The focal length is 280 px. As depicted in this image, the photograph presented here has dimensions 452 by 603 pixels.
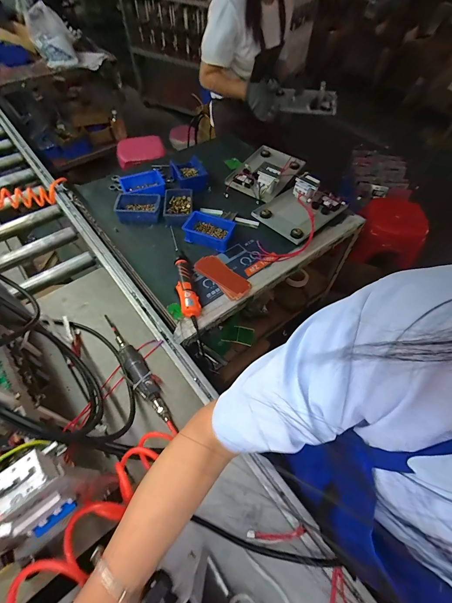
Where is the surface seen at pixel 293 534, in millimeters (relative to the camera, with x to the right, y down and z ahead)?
(123, 421, 510)

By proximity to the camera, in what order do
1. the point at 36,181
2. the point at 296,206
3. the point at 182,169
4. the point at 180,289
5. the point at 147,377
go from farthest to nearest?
the point at 36,181, the point at 182,169, the point at 296,206, the point at 180,289, the point at 147,377

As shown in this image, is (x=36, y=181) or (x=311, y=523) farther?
(x=36, y=181)

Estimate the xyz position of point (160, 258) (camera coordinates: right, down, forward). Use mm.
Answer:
(-202, -131, 861)

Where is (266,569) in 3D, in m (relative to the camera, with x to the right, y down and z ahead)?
(0.070, 0.468, 0.492)

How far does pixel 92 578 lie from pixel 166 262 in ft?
2.311

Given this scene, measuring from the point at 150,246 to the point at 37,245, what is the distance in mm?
413

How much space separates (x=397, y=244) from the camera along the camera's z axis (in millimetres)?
1469

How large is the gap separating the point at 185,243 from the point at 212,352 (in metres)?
0.426

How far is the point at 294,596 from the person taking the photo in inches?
18.72

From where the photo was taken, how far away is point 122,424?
625 millimetres

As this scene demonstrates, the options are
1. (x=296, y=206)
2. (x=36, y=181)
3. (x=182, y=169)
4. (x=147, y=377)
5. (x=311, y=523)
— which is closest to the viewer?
(x=311, y=523)

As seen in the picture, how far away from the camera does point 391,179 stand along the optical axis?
75.95 inches

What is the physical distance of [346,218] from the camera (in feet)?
3.165

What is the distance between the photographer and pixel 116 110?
2154 millimetres

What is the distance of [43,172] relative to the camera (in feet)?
3.795

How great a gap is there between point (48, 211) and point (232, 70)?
38.58 inches

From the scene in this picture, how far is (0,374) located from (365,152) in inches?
93.71

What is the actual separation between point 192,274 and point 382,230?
110.6 centimetres

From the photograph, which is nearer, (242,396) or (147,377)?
(242,396)

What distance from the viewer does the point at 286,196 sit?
1015mm

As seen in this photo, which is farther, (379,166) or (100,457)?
(379,166)

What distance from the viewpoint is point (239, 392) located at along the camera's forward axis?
27.3 cm
